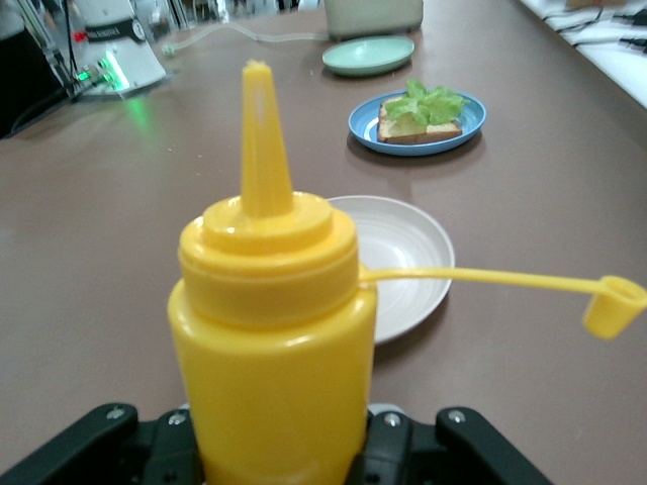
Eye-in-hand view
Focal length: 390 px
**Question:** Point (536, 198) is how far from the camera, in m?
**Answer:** 0.432 metres

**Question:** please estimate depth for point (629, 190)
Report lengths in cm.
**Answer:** 41.9 centimetres

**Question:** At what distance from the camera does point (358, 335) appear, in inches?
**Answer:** 3.4 inches

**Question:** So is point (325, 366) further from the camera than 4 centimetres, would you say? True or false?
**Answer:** True

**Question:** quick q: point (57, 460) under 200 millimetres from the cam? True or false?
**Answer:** True

